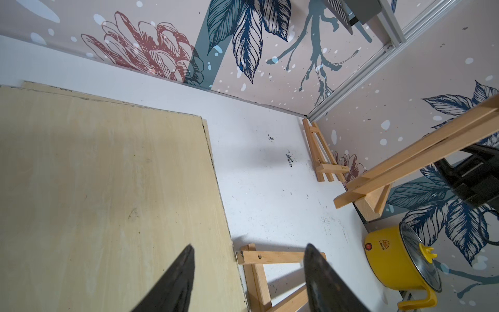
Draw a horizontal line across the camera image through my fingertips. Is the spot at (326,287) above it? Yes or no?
No.

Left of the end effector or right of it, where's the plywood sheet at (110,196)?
Hmm, left.

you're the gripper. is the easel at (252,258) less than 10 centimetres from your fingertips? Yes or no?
No.

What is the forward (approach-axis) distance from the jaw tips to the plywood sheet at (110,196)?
I'd say 13.5 centimetres.

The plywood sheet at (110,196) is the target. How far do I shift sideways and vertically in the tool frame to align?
The gripper should go 19.8 centimetres left and 7.8 centimetres down.

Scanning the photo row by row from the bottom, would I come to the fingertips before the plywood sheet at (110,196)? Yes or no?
Yes.

